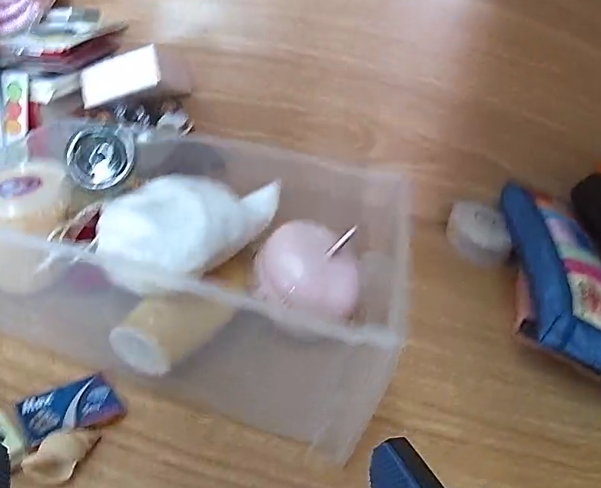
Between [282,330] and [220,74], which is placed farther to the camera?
[220,74]

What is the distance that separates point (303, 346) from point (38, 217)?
0.529 ft

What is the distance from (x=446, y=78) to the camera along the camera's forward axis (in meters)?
0.390

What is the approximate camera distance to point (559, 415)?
0.259 meters

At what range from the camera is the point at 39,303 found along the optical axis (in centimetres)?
20.2

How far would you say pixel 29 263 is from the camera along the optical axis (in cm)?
18.7

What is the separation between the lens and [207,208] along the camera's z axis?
0.759 feet

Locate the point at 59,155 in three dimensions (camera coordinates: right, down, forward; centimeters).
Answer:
(-18.0, -7.4, 32.7)

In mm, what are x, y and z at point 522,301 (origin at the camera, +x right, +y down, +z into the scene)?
(169, 36, 327)

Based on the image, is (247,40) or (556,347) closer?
(556,347)

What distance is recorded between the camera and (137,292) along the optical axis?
0.181 m

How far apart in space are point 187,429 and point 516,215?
12.27 inches

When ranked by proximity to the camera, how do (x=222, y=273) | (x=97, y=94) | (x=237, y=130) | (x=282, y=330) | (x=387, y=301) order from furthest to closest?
1. (x=237, y=130)
2. (x=97, y=94)
3. (x=222, y=273)
4. (x=387, y=301)
5. (x=282, y=330)

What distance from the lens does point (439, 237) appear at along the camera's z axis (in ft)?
1.398

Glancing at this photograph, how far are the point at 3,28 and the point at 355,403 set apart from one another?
15.34 inches

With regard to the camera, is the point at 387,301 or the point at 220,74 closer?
the point at 387,301

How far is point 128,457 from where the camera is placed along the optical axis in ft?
0.596

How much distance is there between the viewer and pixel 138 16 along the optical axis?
0.400 m

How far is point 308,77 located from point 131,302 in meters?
0.295

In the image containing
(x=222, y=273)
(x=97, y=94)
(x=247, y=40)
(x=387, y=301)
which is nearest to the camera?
(x=387, y=301)

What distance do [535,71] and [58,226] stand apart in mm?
399

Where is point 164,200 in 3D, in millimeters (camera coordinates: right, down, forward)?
(-70, -24, 240)

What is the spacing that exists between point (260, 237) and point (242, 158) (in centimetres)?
7.3
